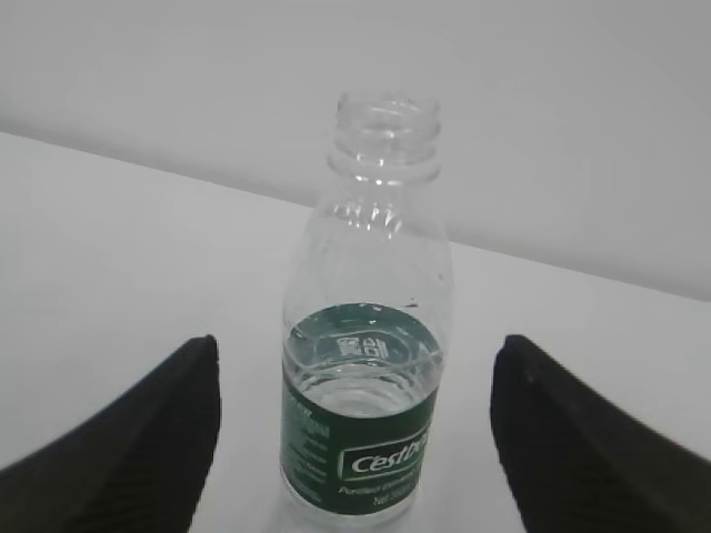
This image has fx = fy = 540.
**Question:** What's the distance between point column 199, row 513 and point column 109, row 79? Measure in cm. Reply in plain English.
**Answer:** distance from point column 199, row 513 to point column 109, row 79 is roughly 40.6 cm

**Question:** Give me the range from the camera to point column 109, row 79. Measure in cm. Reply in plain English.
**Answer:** From where the picture was taken, point column 109, row 79 is about 49.5 cm away.

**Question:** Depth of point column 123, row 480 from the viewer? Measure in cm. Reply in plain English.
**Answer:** Looking through the camera, point column 123, row 480 is about 7.3 cm away.

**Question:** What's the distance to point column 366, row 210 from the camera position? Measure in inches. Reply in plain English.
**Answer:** Measured from the camera, point column 366, row 210 is 18.7 in away.

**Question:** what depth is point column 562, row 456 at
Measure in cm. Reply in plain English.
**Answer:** Seen from the camera, point column 562, row 456 lies at a depth of 8.8 cm.

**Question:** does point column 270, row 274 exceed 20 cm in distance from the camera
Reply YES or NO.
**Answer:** YES.

